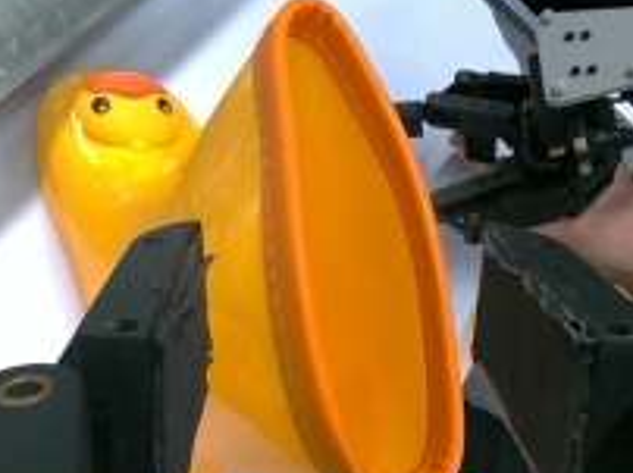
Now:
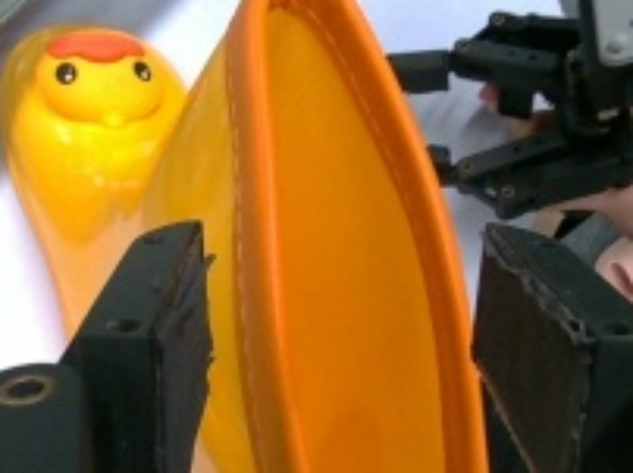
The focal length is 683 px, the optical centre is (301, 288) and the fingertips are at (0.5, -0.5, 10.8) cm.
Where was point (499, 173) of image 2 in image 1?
[468, 203]
